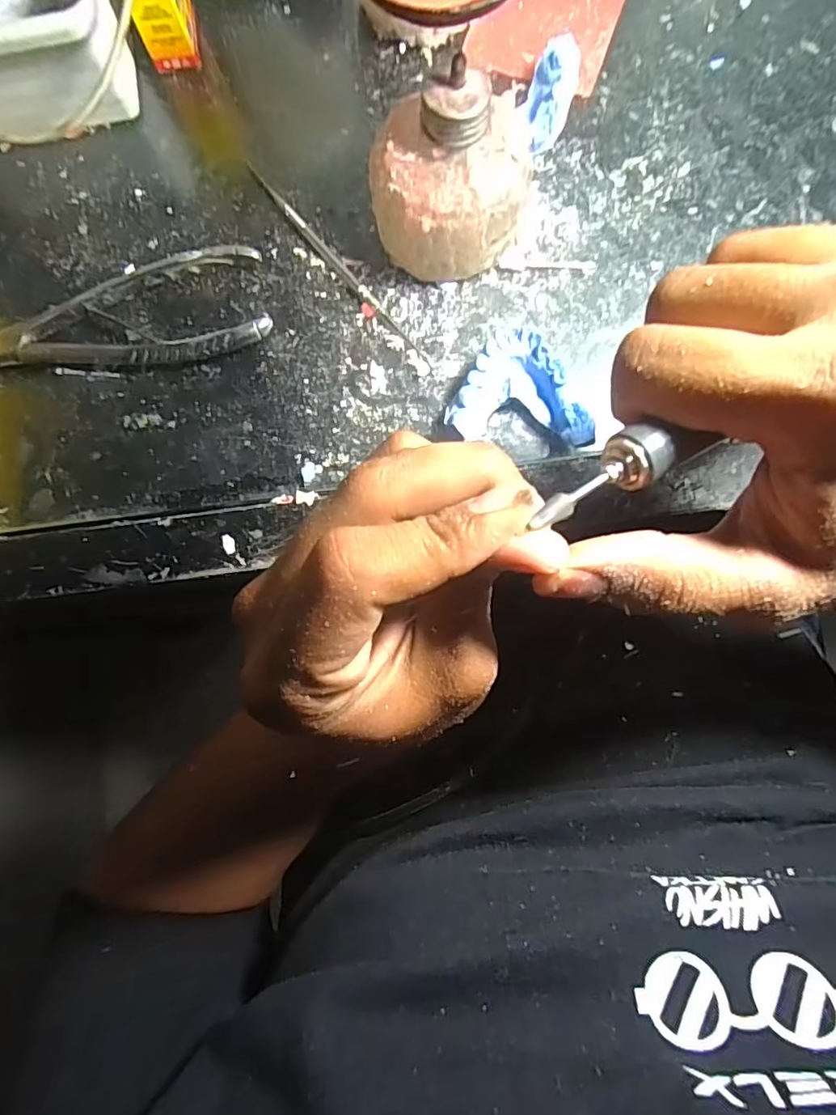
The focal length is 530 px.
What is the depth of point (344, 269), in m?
0.280
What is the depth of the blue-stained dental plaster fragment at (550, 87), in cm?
27.8
